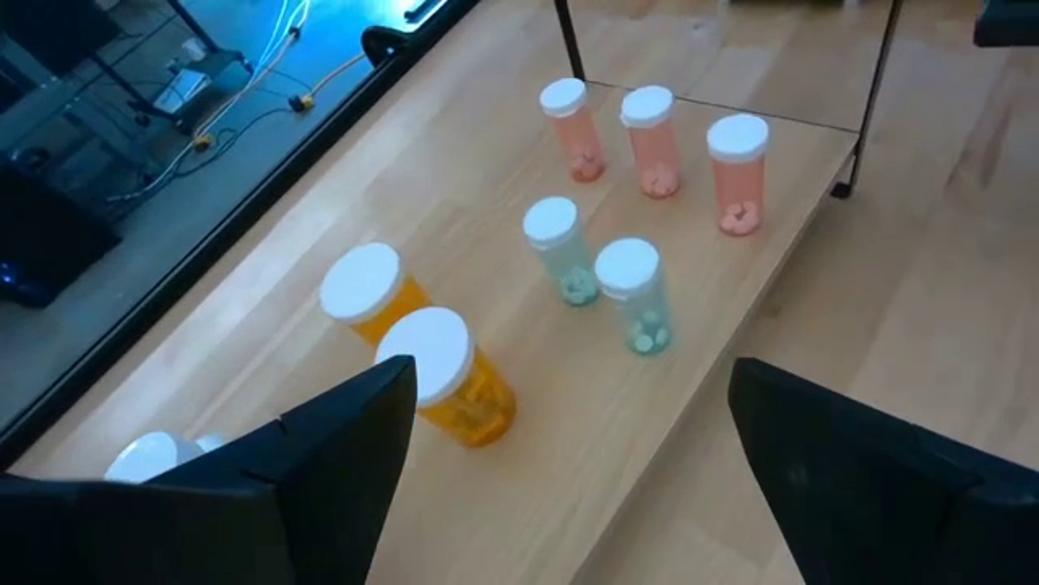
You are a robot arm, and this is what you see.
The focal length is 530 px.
### Tearing strips off a print of this image starting at its top, which of the white cap at pixel (427, 335) or the bottle at pixel (554, 236) is torn away first?
the bottle

### If someone viewed this photo upside down, would the bottle at pixel (554, 236) look higher than the white cap at pixel (427, 335) to them?
no

